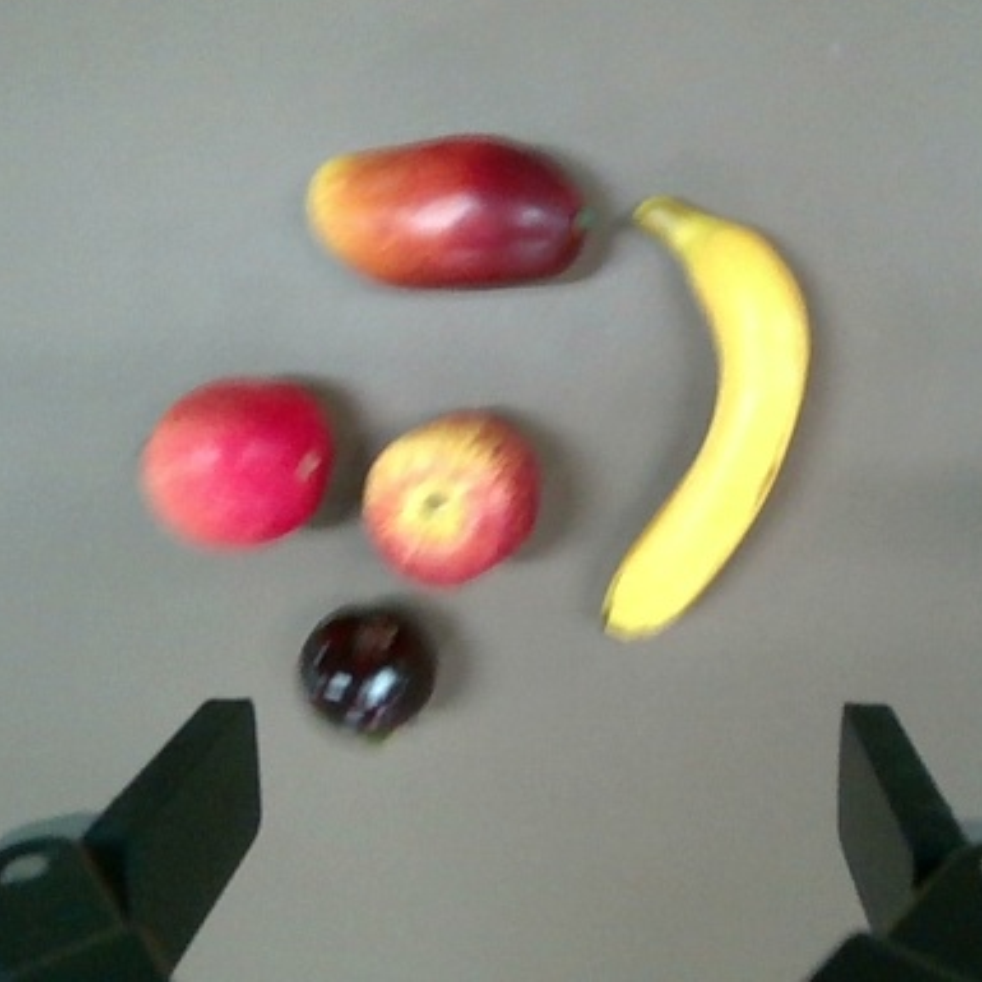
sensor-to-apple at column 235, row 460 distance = 0.414m
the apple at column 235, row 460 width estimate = 0.079m
